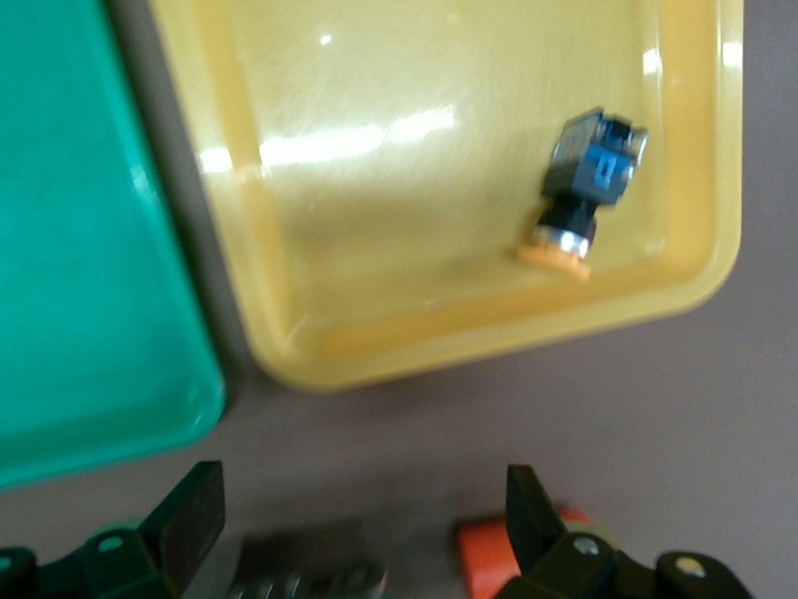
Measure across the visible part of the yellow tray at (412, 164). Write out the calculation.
Physical span ≈ 27.2 cm
Edges: (208, 195), (741, 195)
Span in the image = 741 - 208 = 533 px
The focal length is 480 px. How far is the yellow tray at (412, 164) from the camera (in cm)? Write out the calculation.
Distance from the camera = focal length · physical span / span in the image = 480 · 27.2 / 533 = 24.5 cm
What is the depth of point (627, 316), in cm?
26.6
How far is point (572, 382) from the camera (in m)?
0.298
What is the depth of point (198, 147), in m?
0.218
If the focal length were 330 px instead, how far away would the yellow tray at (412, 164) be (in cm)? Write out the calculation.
Distance from the camera = focal length · physical span / span in the image = 330 · 27.2 / 533 = 16.8 cm
